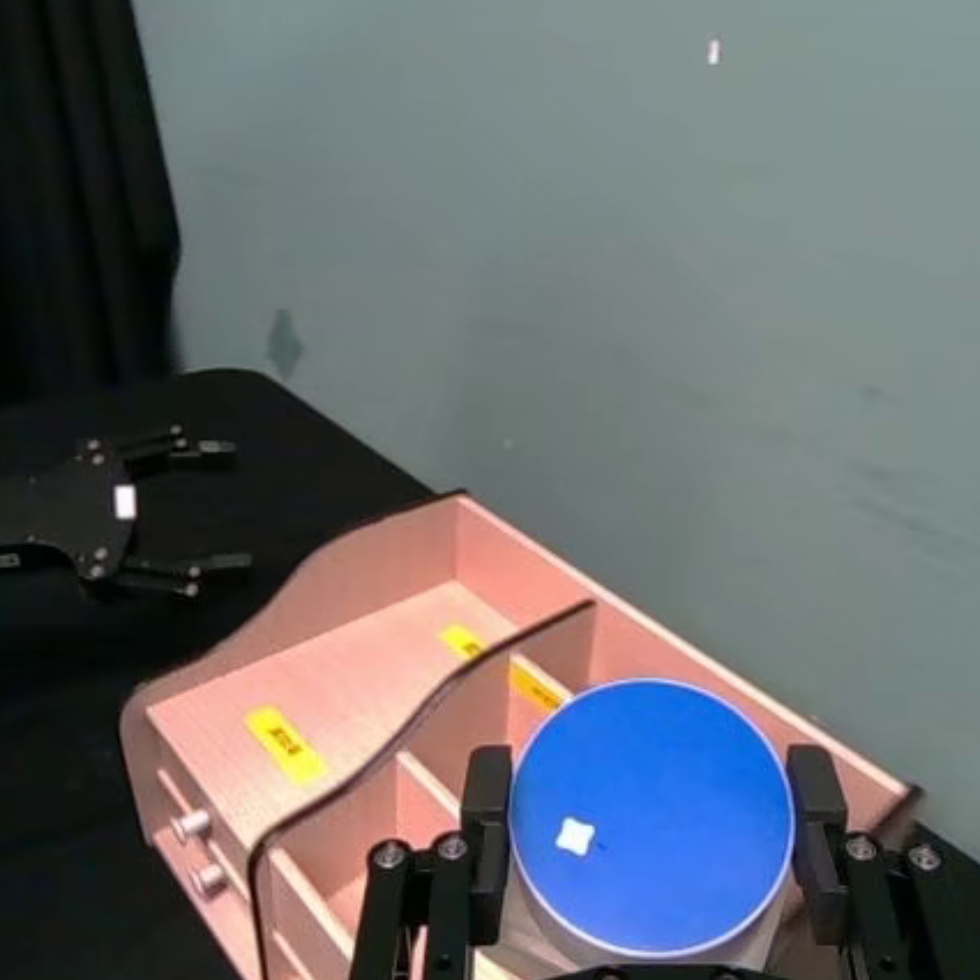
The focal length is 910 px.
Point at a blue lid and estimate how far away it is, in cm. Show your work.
Position in the image: (651, 805)
Endpoints: (549, 718), (751, 921)
Size in the image = √((751 − 549)² + (921 − 718)²) = 286 px
Physical size ≈ 4.7 cm
Depth = focal length × physical size / size in the image = 910 × 4.7 / 286 = 15.0 cm
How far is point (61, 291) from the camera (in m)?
0.950
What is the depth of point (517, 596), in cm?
47.2
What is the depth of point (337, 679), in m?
0.432
